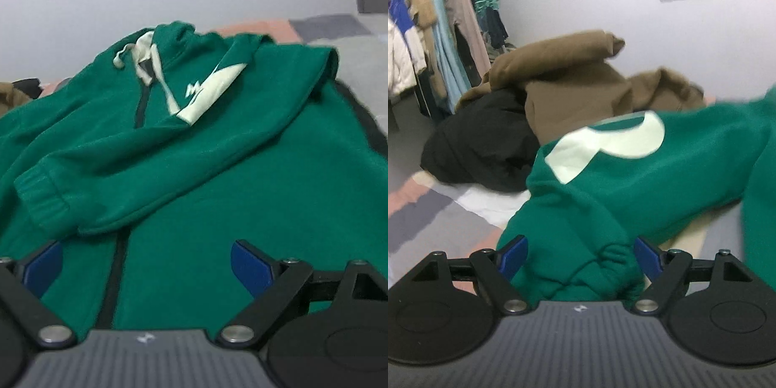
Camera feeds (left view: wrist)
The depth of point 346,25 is 21 in.
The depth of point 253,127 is 14 in.
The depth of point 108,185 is 13 in.
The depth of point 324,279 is 4 in.
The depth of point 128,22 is 56 in.
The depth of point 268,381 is 2 in.
